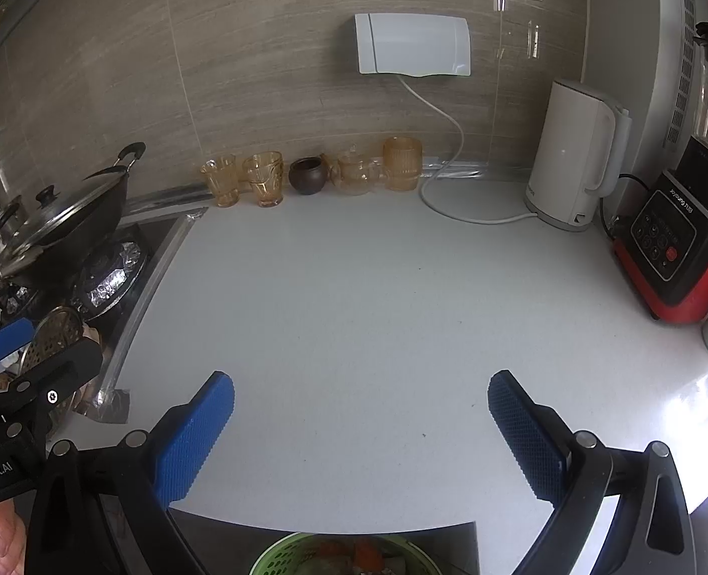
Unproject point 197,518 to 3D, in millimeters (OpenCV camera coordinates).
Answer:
(-151, 222, 206)

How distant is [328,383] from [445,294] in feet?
0.595

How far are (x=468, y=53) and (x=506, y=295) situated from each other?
1.284 ft

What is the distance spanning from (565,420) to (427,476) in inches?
6.17

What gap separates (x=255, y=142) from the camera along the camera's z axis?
54.2cm

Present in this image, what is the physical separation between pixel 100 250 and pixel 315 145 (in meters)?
0.476

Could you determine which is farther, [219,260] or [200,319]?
[219,260]

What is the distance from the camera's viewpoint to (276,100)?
0.481 m

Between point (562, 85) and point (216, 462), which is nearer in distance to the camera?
point (216, 462)

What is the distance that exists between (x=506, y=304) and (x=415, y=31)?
1.419 ft

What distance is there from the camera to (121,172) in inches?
15.60

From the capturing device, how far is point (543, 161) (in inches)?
16.98

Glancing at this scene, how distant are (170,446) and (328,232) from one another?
1.425 feet

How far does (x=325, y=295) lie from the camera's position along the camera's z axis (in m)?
0.389

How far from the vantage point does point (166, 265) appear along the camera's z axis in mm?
460

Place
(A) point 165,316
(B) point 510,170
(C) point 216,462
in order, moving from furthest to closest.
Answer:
1. (B) point 510,170
2. (A) point 165,316
3. (C) point 216,462

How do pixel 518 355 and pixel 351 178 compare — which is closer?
pixel 518 355

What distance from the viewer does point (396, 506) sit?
0.215m

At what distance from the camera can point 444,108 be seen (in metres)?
0.491

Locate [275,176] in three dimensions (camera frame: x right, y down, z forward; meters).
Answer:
(-0.140, -0.197, 0.512)

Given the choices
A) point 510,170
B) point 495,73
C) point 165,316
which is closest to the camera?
point 165,316

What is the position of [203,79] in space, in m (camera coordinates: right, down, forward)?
(-0.285, -0.388, 0.432)

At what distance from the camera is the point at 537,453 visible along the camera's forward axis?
6.7 cm
